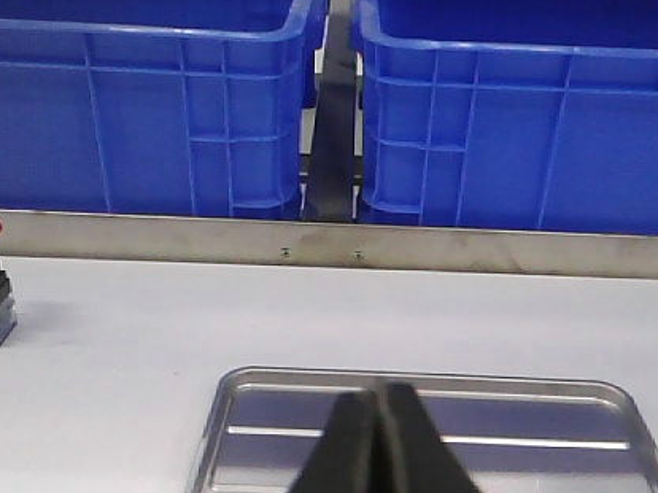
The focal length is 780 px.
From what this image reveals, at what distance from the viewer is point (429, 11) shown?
0.814 meters

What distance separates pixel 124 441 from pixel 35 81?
10.76 inches

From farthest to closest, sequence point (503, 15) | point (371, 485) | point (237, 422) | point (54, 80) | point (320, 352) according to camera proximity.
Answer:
point (503, 15) > point (54, 80) > point (320, 352) > point (237, 422) > point (371, 485)

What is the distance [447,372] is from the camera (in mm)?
485

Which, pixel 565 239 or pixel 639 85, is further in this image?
pixel 565 239

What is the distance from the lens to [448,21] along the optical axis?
2.681 feet

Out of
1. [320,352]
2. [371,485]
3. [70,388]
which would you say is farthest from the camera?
[320,352]

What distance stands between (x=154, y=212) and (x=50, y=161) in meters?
0.083

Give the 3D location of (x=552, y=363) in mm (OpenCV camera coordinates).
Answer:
(142, 74, 495)

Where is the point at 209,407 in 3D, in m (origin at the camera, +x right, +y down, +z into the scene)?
(-0.068, 0.091, 0.450)

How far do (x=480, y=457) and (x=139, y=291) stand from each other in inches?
10.93

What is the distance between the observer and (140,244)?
0.613 metres

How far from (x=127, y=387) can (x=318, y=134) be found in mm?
356

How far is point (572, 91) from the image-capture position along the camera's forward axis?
1.753 ft

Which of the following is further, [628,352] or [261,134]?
[261,134]

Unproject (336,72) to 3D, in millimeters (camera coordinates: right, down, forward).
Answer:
(8, -202, 905)

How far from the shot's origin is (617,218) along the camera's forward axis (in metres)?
0.596

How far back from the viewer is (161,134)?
576mm

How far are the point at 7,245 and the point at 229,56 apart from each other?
235 millimetres

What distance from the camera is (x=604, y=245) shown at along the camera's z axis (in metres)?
0.595

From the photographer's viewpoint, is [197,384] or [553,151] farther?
[553,151]

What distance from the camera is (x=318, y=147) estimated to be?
722 millimetres

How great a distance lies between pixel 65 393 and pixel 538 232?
1.159ft
